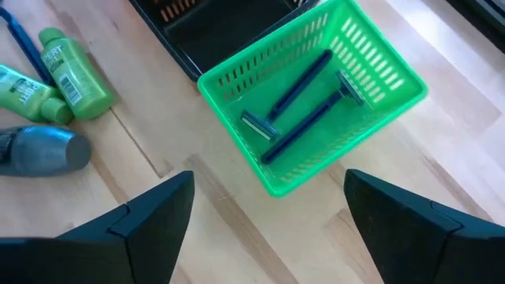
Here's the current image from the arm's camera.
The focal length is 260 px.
Direction to move the gripper sideways, toward the green bottle near (87,93): left.
Seen from the camera, the offset of the black slatted basket near (203,28) from the green bottle near (87,93) is 100 millimetres to the right, 76 millimetres up and 40 millimetres forward.
